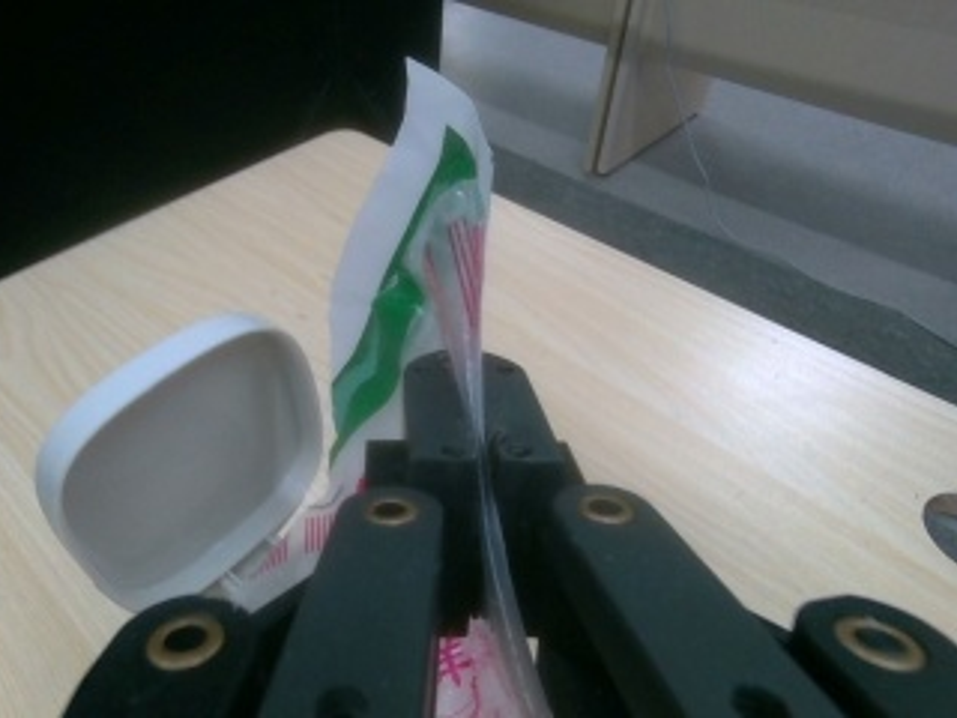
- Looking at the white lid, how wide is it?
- 2.9 inches
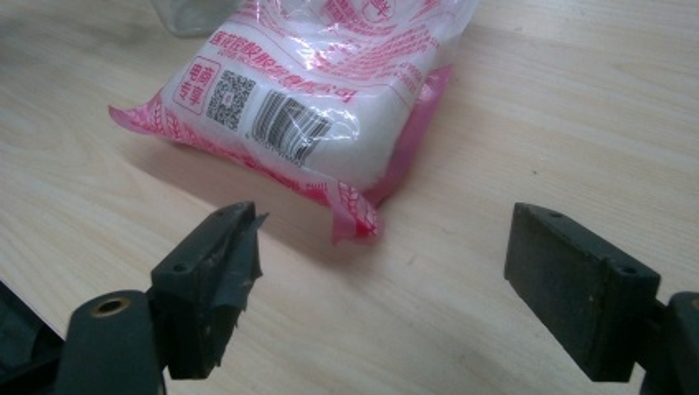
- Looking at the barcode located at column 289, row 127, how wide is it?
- 0.8 inches
